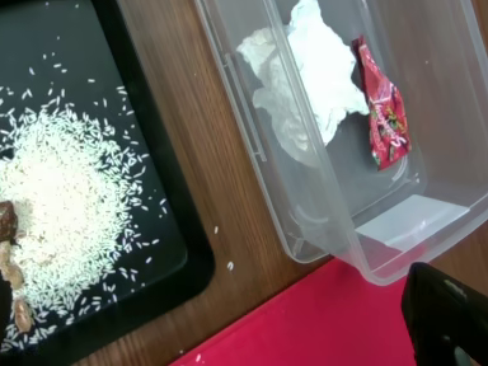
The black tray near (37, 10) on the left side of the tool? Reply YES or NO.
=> YES
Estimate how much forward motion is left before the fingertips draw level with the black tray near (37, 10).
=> Roughly 26.2 cm ahead of the tips.
